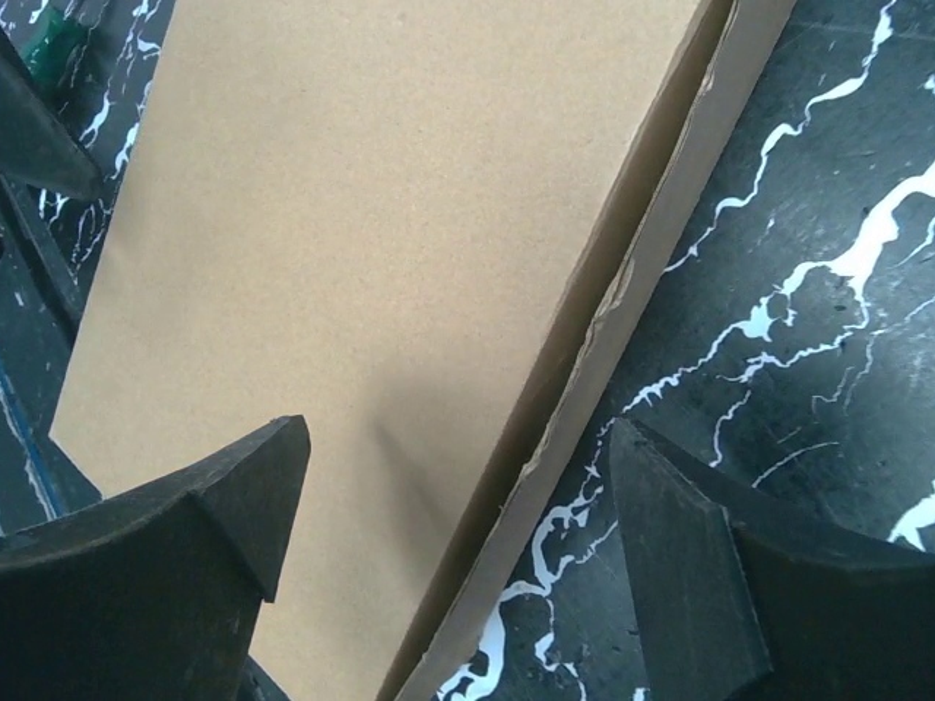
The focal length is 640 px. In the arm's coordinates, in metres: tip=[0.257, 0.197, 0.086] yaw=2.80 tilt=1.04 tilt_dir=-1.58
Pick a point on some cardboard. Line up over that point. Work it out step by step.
Cardboard: pixel (380, 266)
Where the gripper would land: (473, 430)
Error right in the image: about -0.027 m
Error up in the image: about 0.043 m
Image right, in the arm's axes = (cos(yaw), sin(yaw)) = (cos(2.80), sin(2.80)) = (-0.942, 0.335)
Image up, in the arm's axes = (-sin(yaw), cos(yaw)) = (-0.335, -0.942)
Move = error right * image right + error up * image up = -0.027 * (-0.942, 0.335) + 0.043 * (-0.335, -0.942) = (0.011, -0.050) m
Goal = tip + move = (0.257, 0.197) + (0.011, -0.050) = (0.268, 0.147) m
Distance to move = sqrt(0.011^2 + (-0.050)^2) = 0.051 m
Lined up to begin with (within 0.02 m)? 0.051 >= 0.02, so no
